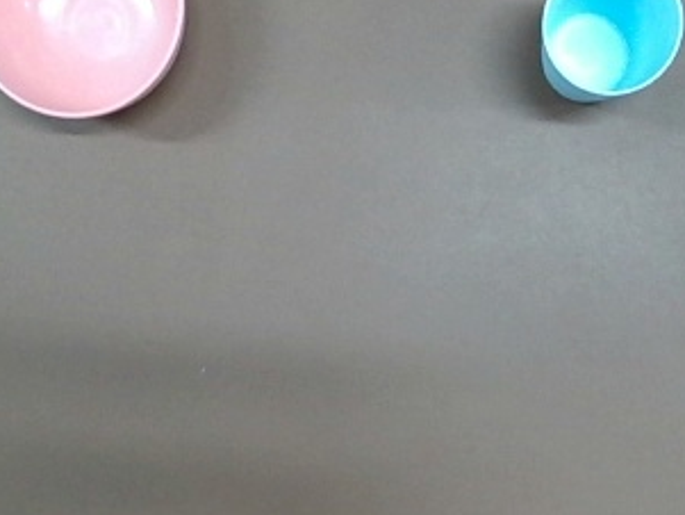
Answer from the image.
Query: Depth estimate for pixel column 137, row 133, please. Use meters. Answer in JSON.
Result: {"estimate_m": 0.598}
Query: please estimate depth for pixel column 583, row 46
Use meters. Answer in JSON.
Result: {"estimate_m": 0.562}
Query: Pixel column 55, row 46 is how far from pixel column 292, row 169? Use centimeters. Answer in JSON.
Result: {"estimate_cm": 16.8}
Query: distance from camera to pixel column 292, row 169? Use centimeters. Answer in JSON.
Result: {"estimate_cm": 58.7}
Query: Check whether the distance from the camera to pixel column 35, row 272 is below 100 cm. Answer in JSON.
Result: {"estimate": true}
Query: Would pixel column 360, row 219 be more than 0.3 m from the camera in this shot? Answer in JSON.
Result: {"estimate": true}
